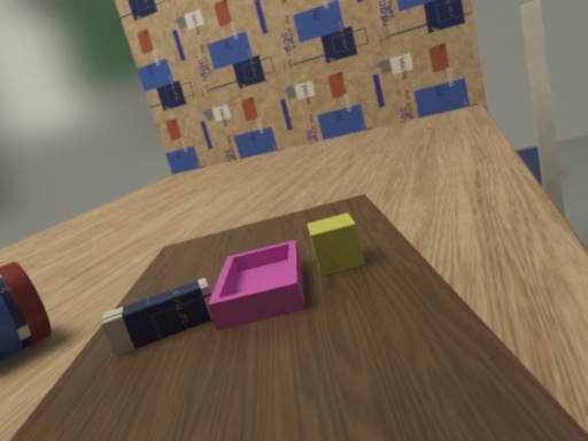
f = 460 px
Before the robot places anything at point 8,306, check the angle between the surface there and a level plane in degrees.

73

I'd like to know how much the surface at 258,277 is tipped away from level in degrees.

0

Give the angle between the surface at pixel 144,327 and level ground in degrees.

90

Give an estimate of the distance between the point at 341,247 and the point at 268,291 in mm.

74

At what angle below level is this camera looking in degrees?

14

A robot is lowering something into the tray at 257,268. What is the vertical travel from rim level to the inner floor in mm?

14

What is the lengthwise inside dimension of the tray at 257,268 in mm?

83

